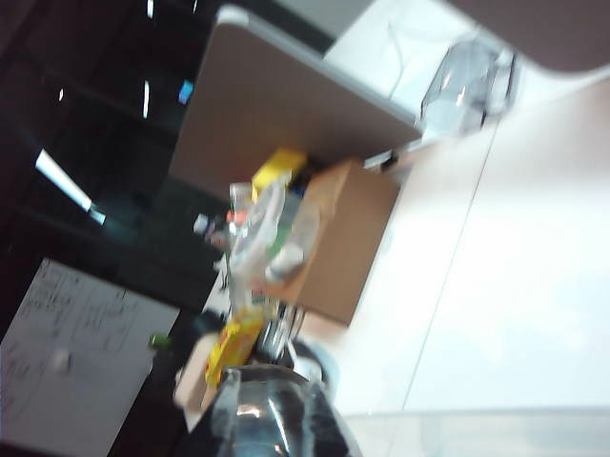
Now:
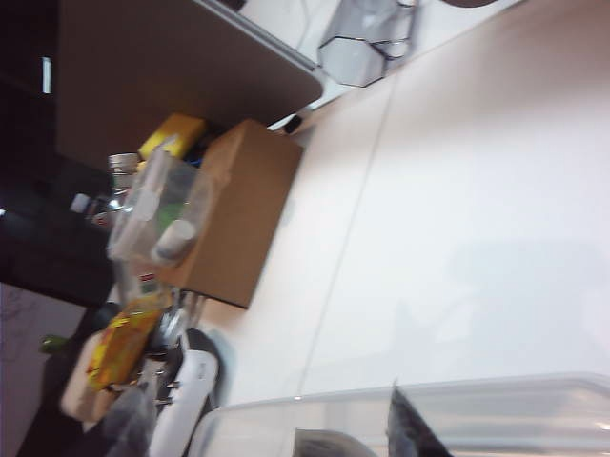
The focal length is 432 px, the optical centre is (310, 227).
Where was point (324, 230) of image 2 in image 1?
[422, 263]
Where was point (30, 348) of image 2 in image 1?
[131, 343]
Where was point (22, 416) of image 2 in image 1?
[117, 405]
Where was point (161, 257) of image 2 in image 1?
[273, 275]
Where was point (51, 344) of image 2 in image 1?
[159, 341]
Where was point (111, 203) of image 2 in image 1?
[230, 226]
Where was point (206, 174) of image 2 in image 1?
[311, 205]
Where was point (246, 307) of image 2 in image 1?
[348, 324]
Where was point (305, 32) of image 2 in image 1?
[400, 78]
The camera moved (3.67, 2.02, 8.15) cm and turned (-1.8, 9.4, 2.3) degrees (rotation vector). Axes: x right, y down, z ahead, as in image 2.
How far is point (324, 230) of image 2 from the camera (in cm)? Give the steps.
In image 1: (422, 263)
Lens distortion: small
Corrected for the turn = (422, 263) rotated by (1.8, -9.4, -2.3) degrees = (350, 246)
Disparity in x = 350 - 324 = 26 px
Pixels from centre = 350 - 310 = 40 px
Depth = (focal length * move right - pixels from centre * move ahead) / disparity = (432 * 3.67 - 40 * 8.15) / 26 = (1585.44 - 326) / 26 = 1259.44 / 26 = 48.4 cm
